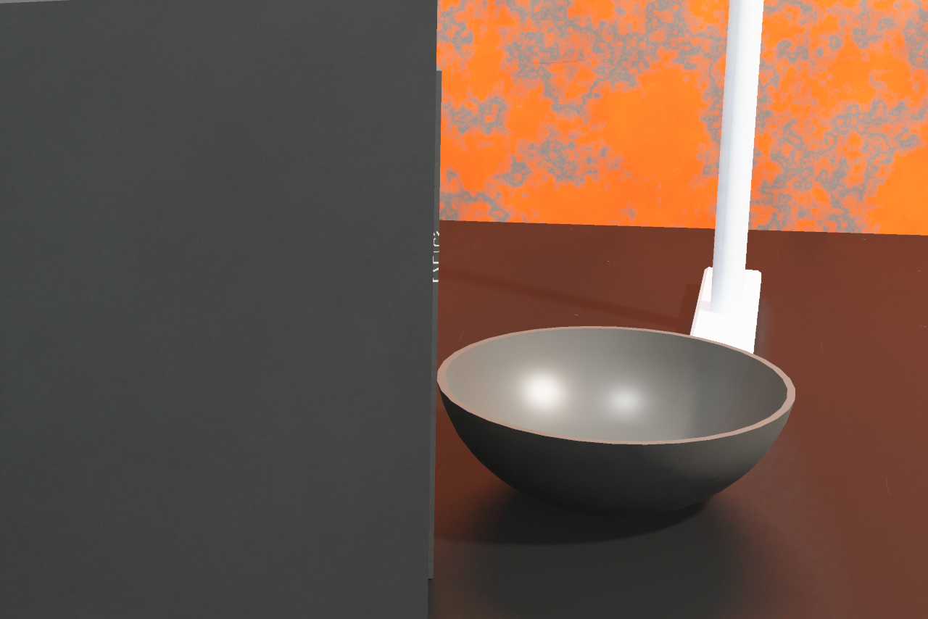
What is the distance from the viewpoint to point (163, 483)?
37.7 centimetres

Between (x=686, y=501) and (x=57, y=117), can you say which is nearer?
(x=57, y=117)

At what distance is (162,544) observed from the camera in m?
0.381

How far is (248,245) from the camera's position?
1.223 ft

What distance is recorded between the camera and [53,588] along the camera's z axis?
1.218 feet

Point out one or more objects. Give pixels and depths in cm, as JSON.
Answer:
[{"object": "bowl", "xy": [614, 406], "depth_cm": 72.9}]

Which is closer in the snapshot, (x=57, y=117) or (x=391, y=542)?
(x=57, y=117)

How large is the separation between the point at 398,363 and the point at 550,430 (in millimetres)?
325

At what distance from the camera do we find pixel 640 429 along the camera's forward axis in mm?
721

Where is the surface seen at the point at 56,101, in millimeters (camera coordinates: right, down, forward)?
(-79, -40, 344)

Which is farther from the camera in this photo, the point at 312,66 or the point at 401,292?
the point at 401,292

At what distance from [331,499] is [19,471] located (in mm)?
73

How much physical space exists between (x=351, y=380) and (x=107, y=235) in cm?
6.7

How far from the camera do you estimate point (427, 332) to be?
0.401 m

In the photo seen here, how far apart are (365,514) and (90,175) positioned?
4.10 inches

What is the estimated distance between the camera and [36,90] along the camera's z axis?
34.1 cm

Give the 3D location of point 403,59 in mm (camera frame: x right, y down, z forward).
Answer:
(-13, -53, 379)

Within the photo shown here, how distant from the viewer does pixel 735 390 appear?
27.85 inches
